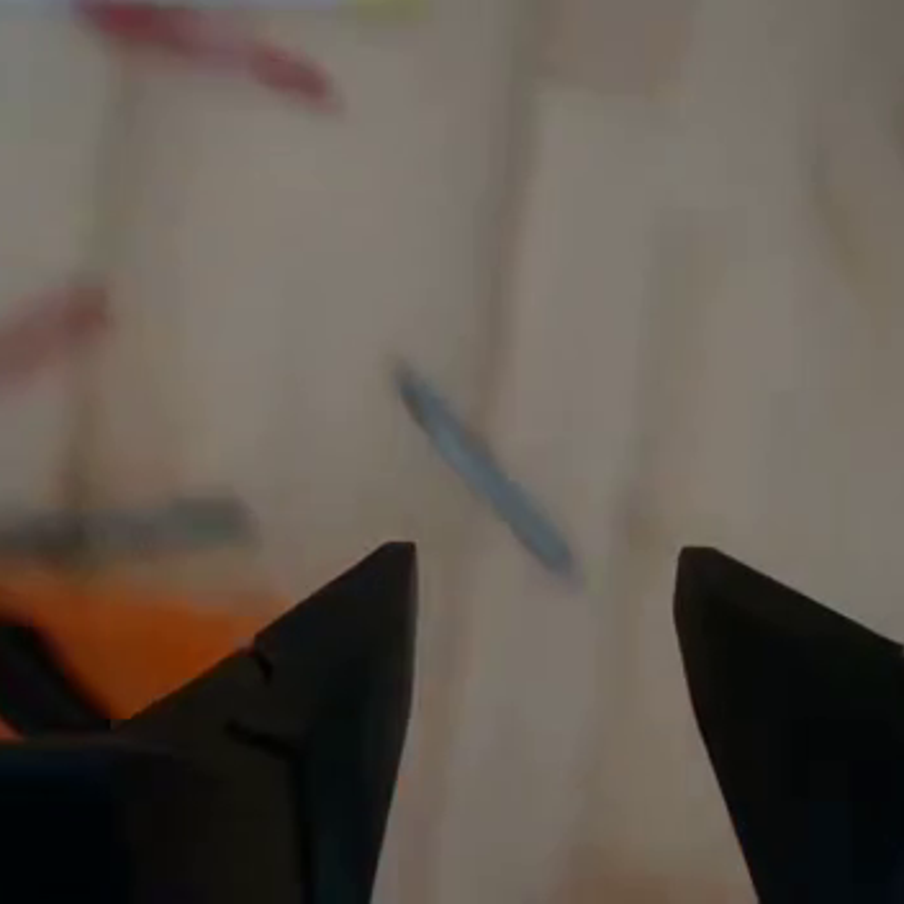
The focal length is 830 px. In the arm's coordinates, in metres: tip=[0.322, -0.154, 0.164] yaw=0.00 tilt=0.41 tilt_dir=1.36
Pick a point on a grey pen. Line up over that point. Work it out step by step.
Grey pen: pixel (486, 468)
Spot straight below the gripper: (471, 533)
Gap right in the picture: about 0.005 m
Gap up in the picture: about 0.021 m
Picture right, in the arm's axes = (cos(yaw), sin(yaw)) = (cos(0.00), sin(0.00)) = (1.000, 0.000)
Picture up, in the arm's axes = (-sin(yaw), cos(yaw)) = (0.000, 1.000)
Move = gap right * picture right + gap up * picture up = 0.005 * (1.000, 0.000) + 0.021 * (0.000, 1.000) = (0.005, 0.021) m
Target = tip + move = (0.322, -0.154) + (0.005, 0.021) = (0.327, -0.133) m
Distance to move = sqrt(0.005^2 + 0.021^2) = 0.022 m
Lined up to begin with (within 0.02 m)? 0.022 >= 0.02, so no
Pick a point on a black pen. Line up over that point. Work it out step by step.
Black pen: pixel (6, 669)
Spot straight below the gripper: (471, 533)
Gap right in the picture: about -0.150 m
Gap up in the picture: about -0.043 m
Picture right, in the arm's axes = (cos(yaw), sin(yaw)) = (cos(0.00), sin(0.00)) = (1.000, 0.000)
Picture up, in the arm's axes = (-sin(yaw), cos(yaw)) = (0.000, 1.000)
Move = gap right * picture right + gap up * picture up = -0.150 * (1.000, 0.000) + (-0.043) * (0.000, 1.000) = (-0.150, -0.043) m
Target = tip + move = (0.322, -0.154) + (-0.150, -0.043) = (0.172, -0.197) m
Distance to move = sqrt((-0.150)^2 + (-0.043)^2) = 0.156 m
Lined up to begin with (within 0.02 m)? 0.156 >= 0.02, so no
